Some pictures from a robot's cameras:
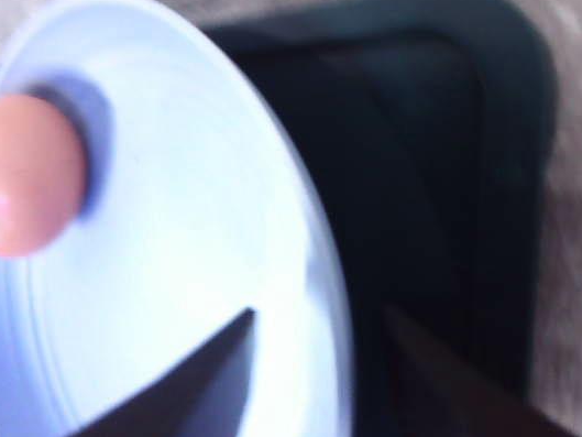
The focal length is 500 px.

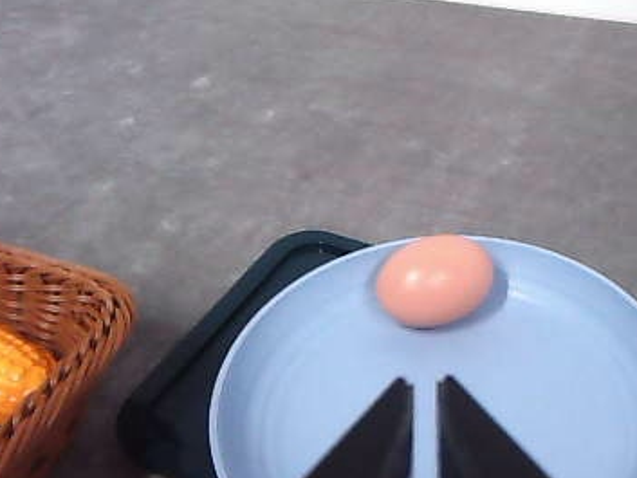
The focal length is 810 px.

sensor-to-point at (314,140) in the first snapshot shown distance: 13 cm
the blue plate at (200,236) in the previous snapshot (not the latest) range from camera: 15 cm
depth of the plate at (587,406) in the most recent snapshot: 35 cm
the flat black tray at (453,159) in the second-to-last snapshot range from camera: 10 cm
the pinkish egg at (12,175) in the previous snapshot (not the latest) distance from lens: 16 cm
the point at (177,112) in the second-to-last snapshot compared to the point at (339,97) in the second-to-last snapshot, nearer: The point at (339,97) in the second-to-last snapshot
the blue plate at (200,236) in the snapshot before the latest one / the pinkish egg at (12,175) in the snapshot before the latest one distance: 6 cm
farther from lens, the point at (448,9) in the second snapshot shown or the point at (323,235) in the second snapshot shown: The point at (448,9) in the second snapshot shown
